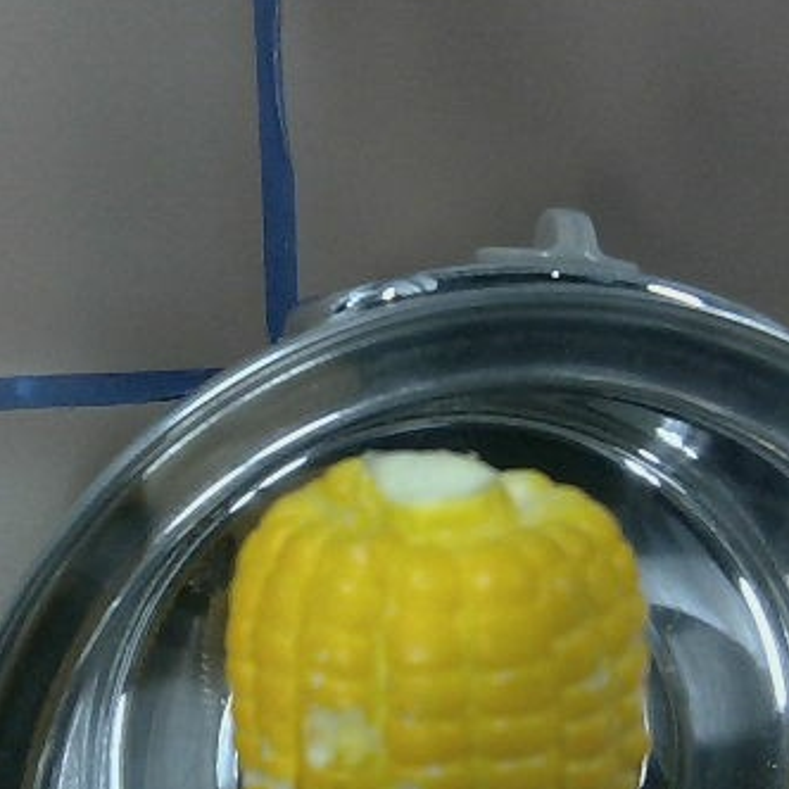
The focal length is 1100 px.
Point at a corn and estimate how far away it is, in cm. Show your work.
Location: (436, 626)
Endpoints: (241, 764), (642, 757)
Size in the image = sqrt((642 - 241)^2 + (764 - 757)^2) = 401 px
Real size ≈ 4.3 cm
Depth = focal length * real size / size in the image = 1100 * 4.3 / 401 = 11.8 cm
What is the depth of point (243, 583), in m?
0.124
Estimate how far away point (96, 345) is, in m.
0.333
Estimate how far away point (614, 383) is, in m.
0.223
